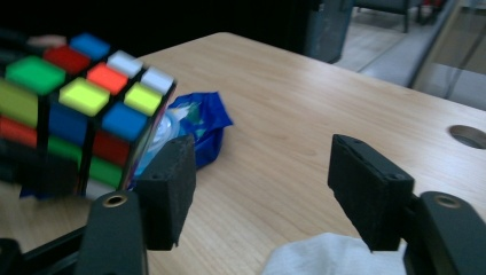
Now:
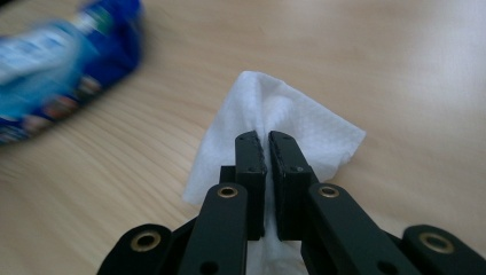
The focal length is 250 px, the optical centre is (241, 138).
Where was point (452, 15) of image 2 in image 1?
[459, 180]
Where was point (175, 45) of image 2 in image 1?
[245, 145]
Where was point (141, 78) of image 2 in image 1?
[217, 168]
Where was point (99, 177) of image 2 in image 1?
[184, 251]
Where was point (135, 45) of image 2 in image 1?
[220, 142]
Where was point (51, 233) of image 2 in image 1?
out of view
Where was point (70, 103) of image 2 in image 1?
hidden
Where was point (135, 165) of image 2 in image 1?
[215, 248]
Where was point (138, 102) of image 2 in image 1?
[215, 190]
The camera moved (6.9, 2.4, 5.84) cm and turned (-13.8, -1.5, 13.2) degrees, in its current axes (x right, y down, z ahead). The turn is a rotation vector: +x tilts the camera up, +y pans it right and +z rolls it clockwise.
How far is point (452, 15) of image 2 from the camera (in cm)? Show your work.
In image 1: (459, 180)
Lens distortion: small
Corrected for the turn = (459, 180) rotated by (13.8, 1.5, -13.2) degrees = (471, 67)
Shift in y = 67 − 15 = 52 px
Pixels from centre = 67 − 138 = -71 px
Depth = (focal length × move down − pixels from centre × move ahead) / shift = (250 × 2.4 − (-71) × 5.84) / 52 = (600 − (-414.64)) / 52 = 1014.64 / 52 = 19.5 cm
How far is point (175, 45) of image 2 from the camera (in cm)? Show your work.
In image 1: (245, 145)
Lens distortion: small
Corrected for the turn = (245, 145) rotated by (13.8, 1.5, -13.2) degrees = (246, 83)
Shift in x = 246 − 175 = 71 px
Pixels from centre = 246 − 241 = 5 px
Depth = (focal length × move right − pixels from centre × move ahead) / shift = (250 × 6.9 − 5 × 5.84) / 71 = (1725 − 29.2) / 71 = 1695.8 / 71 = 23.9 cm
